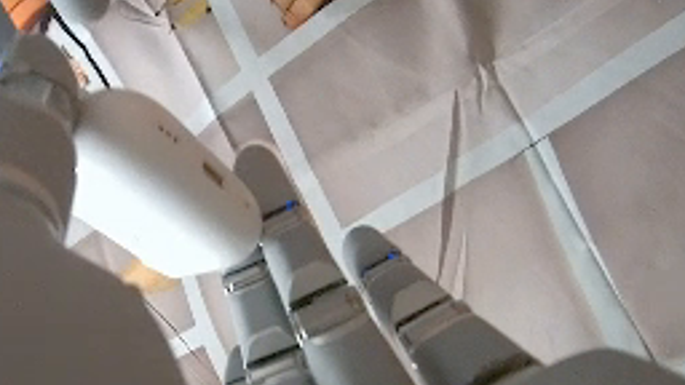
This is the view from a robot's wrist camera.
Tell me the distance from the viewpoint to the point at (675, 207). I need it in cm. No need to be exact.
41 cm
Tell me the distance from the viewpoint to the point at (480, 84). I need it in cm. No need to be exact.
47 cm
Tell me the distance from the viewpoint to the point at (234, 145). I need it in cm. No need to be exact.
52 cm
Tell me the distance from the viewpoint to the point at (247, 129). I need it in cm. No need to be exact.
51 cm
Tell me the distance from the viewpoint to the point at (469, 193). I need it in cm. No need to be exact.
47 cm
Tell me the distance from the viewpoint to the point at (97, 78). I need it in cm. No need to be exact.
59 cm
